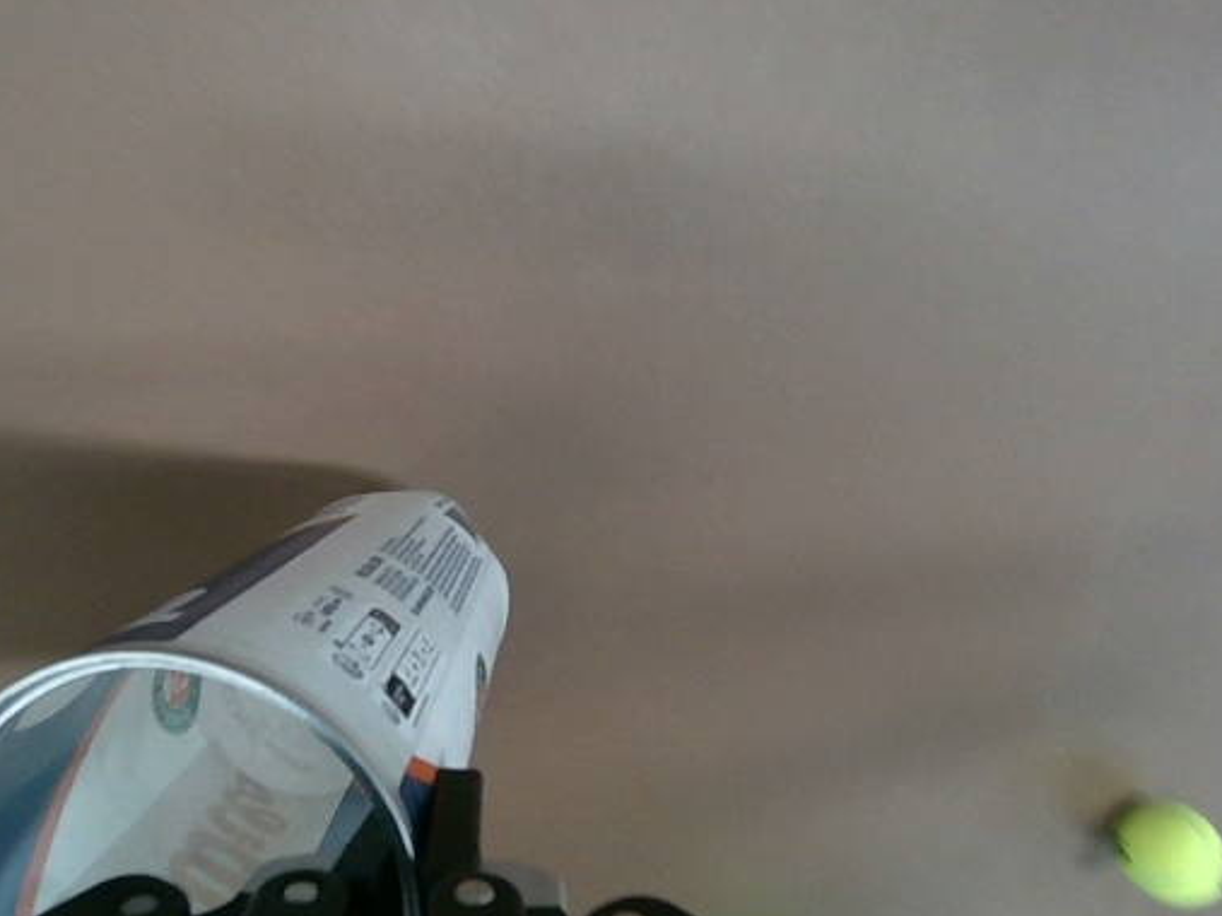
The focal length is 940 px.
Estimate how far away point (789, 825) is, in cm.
52.9
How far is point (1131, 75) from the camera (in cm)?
40.3
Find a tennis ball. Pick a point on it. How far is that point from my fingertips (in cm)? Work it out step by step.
Where the fingertips would meet: pixel (426, 860), depth ≈ 16.4 cm
Tennis ball: pixel (1177, 856), depth ≈ 65.7 cm
Forward = object depth - fingertip depth = 65.7 - 16.4 = 49.3 cm
Right of the fingertips ≈ 50.1 cm
Down from the fingertips ≈ 18.6 cm
Total distance = √(forward² + right² + down²) = √(49.3² + 50.1² + 18.6²) = 72.7 cm
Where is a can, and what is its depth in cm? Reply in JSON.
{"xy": [191, 714], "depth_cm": 20.8}
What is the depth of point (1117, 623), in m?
0.58
